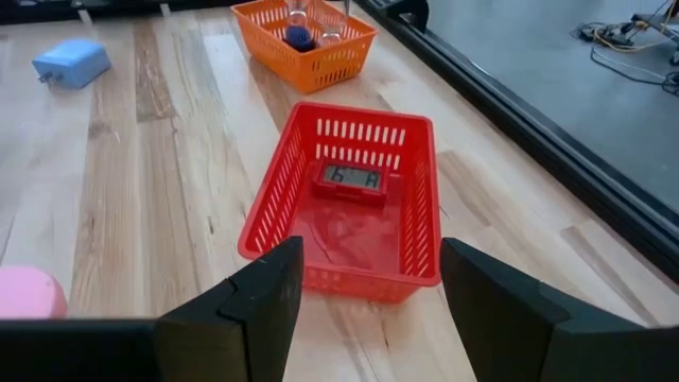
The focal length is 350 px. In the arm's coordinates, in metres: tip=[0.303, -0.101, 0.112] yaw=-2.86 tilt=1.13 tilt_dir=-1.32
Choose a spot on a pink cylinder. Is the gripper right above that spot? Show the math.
Pink cylinder: pixel (31, 291)
Going straight down, the gripper lands at: (346, 376)
Offset right in the image ~ -0.120 m
Offset up in the image ~ -0.003 m
Image right, in the arm's axes = (cos(yaw), sin(yaw)) = (cos(-2.86), sin(-2.86)) = (-0.961, -0.278)
Image up, in the arm's axes = (-sin(yaw), cos(yaw)) = (0.278, -0.961)
Move = offset right * image right + offset up * image up = -0.120 * (-0.961, -0.278) + (-0.003) * (0.278, -0.961) = (0.114, 0.036) m
New position = tip + move = (0.303, -0.101) + (0.114, 0.036) = (0.417, -0.065) m
Length of the move = sqrt(0.114**2 + 0.036**2) = 0.120 m
Lined up (within 0.02 m)? 0.120 >= 0.02, so no
